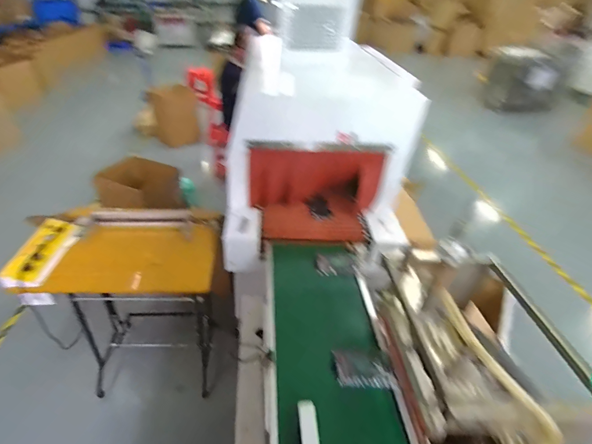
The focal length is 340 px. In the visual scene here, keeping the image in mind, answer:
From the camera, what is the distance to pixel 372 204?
127.9 cm

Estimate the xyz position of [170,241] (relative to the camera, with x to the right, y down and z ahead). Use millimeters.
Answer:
(-487, 77, 1263)

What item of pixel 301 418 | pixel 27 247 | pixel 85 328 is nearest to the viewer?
pixel 301 418

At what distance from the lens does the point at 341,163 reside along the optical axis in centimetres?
122.7

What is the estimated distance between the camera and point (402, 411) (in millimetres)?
749

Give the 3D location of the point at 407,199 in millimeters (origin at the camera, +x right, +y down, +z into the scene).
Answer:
(539, -109, 1723)

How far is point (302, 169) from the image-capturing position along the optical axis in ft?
4.074

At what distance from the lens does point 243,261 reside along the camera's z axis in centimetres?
123.2

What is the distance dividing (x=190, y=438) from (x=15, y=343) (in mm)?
834

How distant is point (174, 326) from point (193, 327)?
0.095 m

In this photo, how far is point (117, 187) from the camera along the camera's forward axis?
192.3 centimetres

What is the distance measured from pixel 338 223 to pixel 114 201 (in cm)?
141.8

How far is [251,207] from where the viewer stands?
4.189 feet

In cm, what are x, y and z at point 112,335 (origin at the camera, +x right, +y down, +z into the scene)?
(-83.3, 51.7, 144.7)

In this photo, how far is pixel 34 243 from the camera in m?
1.099

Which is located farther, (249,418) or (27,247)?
(27,247)

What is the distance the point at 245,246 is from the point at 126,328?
0.790 m

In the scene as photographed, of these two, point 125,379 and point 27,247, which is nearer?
point 27,247

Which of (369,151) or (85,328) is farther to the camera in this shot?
(85,328)

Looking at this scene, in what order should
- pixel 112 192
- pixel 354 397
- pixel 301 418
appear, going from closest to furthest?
pixel 301 418 → pixel 354 397 → pixel 112 192

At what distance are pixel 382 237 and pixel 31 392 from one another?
151.2cm

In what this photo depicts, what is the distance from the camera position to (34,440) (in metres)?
1.231

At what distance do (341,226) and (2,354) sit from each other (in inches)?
58.80
